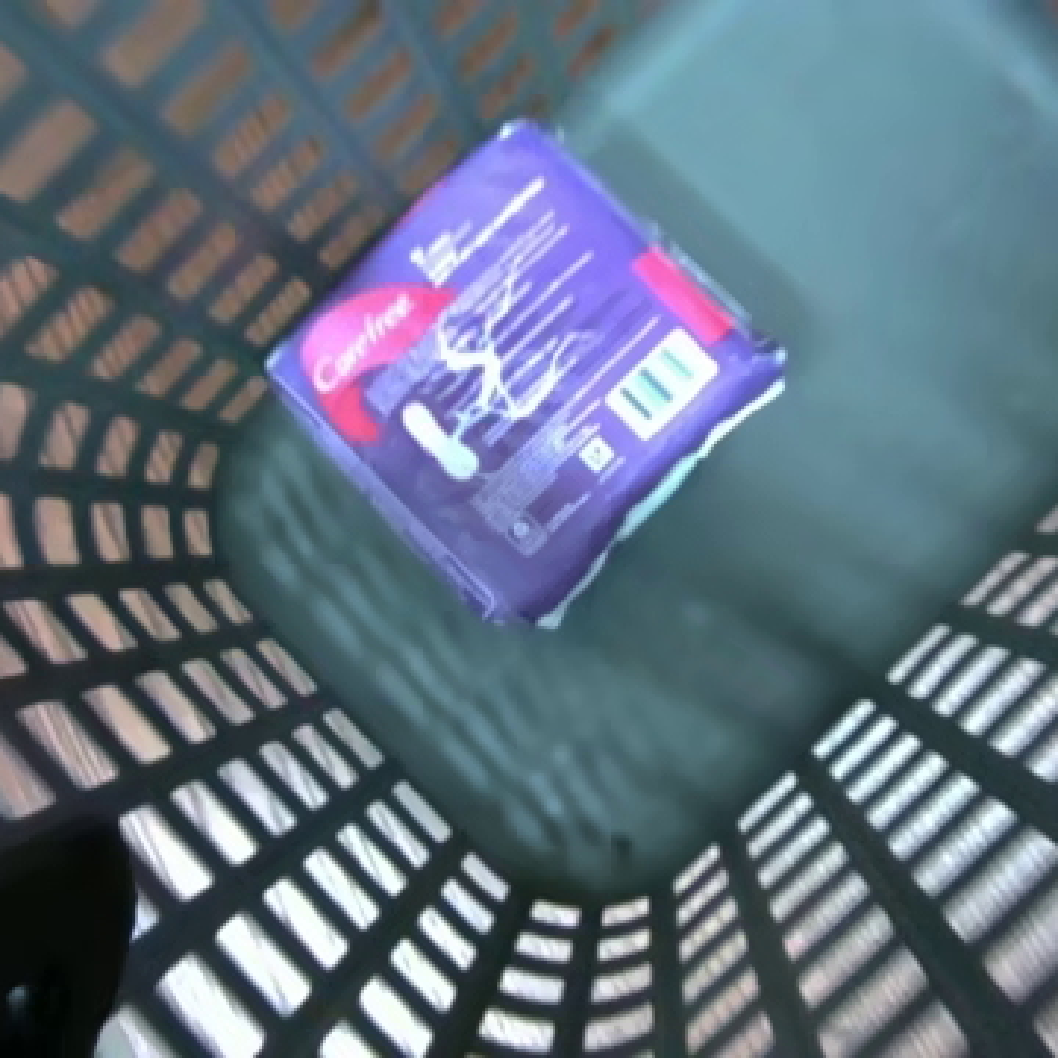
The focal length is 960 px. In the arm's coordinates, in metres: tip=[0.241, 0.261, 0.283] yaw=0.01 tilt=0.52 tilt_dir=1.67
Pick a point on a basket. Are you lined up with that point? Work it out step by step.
Basket: at (27, 201)
Where the gripper would land: (645, 667)
Offset right in the image ≈ -0.149 m
Offset up in the image ≈ 0.119 m
Image right, in the arm's axes = (cos(yaw), sin(yaw)) = (cos(0.01), sin(0.01)) = (1.000, 0.010)
Image up, in the arm's axes = (-sin(yaw), cos(yaw)) = (-0.010, 1.000)
Move = offset right × image right + offset up × image up = -0.149 × (1.000, 0.010) + 0.119 × (-0.010, 1.000) = (-0.150, 0.118) m
Target = tip + move = (0.241, 0.261) + (-0.150, 0.118) = (0.091, 0.379) m
Length of the move = √((-0.150)² + 0.118²) = 0.191 m
Lined up (within 0.02 m)? 0.191 ≥ 0.02, so no
